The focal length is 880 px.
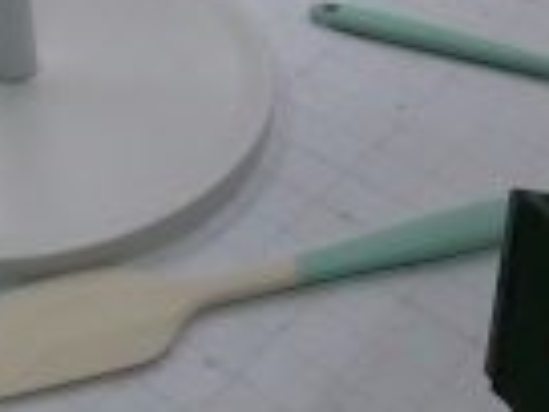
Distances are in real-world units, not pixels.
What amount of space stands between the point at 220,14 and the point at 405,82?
8.3cm

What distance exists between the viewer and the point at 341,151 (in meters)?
0.34

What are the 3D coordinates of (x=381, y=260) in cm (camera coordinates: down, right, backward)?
(1.8, 3.3, -29.6)

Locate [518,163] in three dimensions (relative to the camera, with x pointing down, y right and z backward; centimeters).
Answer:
(-1.6, 8.7, -34.3)

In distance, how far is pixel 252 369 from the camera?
0.866ft

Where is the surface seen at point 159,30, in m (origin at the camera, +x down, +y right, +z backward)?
(-0.074, -0.050, -0.369)

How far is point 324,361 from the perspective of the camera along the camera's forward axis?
0.27 meters

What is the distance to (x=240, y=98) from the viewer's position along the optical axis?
34.0cm

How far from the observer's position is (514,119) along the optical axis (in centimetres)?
36.3

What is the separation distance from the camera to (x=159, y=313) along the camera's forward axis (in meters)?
0.27

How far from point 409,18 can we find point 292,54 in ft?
0.20

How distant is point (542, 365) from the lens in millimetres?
101

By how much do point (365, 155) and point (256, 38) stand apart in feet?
0.23

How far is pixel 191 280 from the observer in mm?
283

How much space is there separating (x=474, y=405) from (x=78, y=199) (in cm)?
13.9

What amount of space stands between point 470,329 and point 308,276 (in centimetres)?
5.1

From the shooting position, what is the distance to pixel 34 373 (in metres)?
0.25
